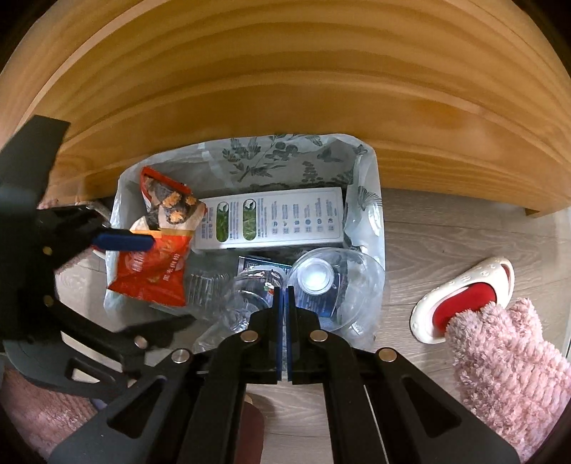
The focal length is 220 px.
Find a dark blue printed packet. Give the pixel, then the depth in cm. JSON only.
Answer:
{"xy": [261, 266], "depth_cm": 25.9}

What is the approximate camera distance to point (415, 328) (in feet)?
0.990

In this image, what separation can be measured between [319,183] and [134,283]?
9.35 inches

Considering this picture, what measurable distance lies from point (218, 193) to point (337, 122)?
0.608 feet

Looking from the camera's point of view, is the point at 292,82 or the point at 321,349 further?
the point at 292,82

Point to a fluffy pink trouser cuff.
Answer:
(500, 357)

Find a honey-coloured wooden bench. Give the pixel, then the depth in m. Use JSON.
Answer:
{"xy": [286, 71], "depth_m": 0.107}

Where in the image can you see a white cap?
(316, 277)

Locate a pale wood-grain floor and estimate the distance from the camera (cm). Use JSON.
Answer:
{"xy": [446, 228], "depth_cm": 33.1}

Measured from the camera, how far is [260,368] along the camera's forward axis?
6.7 centimetres

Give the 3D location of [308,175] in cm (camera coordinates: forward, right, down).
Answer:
(24.7, 2.8, -7.0)

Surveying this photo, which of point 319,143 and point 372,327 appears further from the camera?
point 319,143

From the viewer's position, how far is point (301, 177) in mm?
250

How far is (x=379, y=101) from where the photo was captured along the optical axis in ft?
0.404

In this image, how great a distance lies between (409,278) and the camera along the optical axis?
327mm

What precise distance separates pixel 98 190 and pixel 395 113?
480mm

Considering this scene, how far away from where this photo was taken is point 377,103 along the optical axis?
0.126 metres

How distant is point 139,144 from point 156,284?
0.148 metres

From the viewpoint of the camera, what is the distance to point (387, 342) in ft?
1.032

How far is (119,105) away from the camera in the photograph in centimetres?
11.6

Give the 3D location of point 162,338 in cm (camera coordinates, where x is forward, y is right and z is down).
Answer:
(11.0, -7.5, 6.3)

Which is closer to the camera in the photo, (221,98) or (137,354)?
(137,354)
